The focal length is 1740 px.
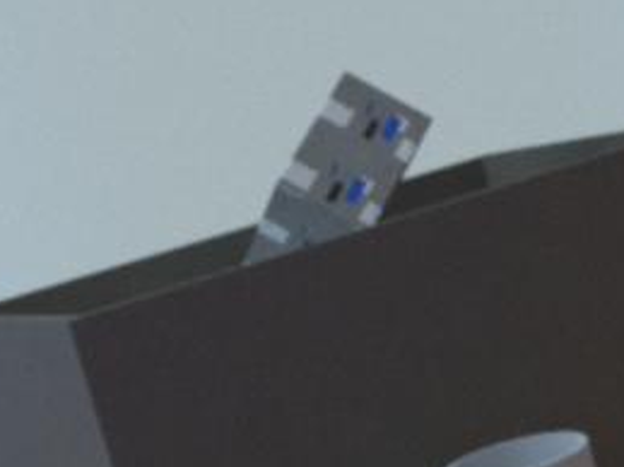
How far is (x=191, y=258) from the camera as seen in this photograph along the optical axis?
1137mm

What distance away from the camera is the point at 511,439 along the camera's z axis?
0.894 meters

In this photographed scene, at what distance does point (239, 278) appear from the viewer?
84.0 cm

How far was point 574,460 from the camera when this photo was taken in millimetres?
801

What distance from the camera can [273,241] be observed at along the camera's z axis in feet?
3.381

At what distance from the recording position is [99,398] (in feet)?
2.658
